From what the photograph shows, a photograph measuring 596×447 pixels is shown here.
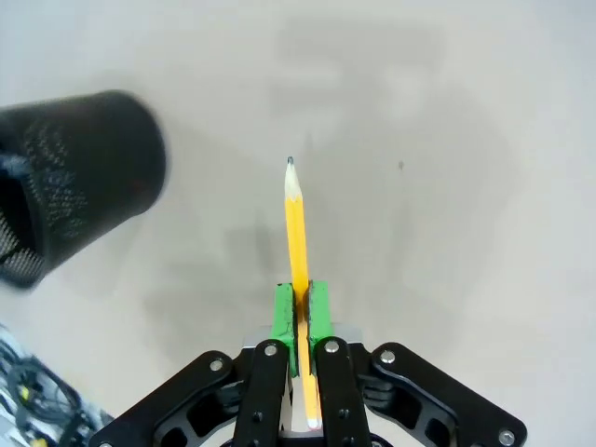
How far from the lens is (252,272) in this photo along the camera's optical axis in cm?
20.1

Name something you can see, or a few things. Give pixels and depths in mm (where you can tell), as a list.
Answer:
- yellow pencil (295, 238)
- pen holder (70, 182): 106 mm

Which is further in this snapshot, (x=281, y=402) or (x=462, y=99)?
(x=462, y=99)

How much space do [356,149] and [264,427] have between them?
132 millimetres

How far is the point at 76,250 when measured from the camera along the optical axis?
0.129 m

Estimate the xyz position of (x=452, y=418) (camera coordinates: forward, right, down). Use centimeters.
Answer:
(7.3, 4.0, 4.9)

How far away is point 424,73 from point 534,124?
0.218 feet

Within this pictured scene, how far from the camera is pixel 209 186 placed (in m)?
0.183

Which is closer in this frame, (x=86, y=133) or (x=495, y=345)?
(x=86, y=133)

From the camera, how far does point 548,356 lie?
0.642 ft

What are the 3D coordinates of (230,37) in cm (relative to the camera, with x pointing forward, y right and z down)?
(14.8, -3.4, -9.6)

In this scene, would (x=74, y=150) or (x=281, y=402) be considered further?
(x=74, y=150)

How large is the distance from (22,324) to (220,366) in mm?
343

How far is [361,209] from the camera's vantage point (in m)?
0.175

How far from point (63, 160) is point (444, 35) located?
174 mm

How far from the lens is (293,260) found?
136 millimetres

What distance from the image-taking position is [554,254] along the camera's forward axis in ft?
0.548

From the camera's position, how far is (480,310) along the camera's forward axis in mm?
189
